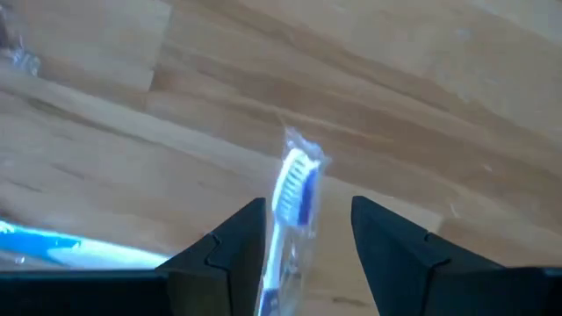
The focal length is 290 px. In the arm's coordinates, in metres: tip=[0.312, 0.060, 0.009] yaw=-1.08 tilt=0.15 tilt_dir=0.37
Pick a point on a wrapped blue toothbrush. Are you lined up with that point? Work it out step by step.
Wrapped blue toothbrush: at (294, 188)
Spot straight below the gripper: (310, 191)
Error right in the image ≈ -0.007 m
Error up in the image ≈ 0.002 m
Image right, in the arm's axes = (cos(yaw), sin(yaw)) = (cos(-1.08), sin(-1.08)) = (0.471, -0.882)
Image up, in the arm's axes = (-sin(yaw), cos(yaw)) = (0.882, 0.471)
Move = error right × image right + error up × image up = -0.007 × (0.471, -0.882) + 0.002 × (0.882, 0.471) = (-0.002, 0.007) m
Target = tip + move = (0.312, 0.060) + (-0.002, 0.007) = (0.310, 0.067) m
Length of the move = √((-0.002)² + 0.007²) = 0.007 m
Lined up (within 0.02 m)? 0.007 < 0.02, so yes
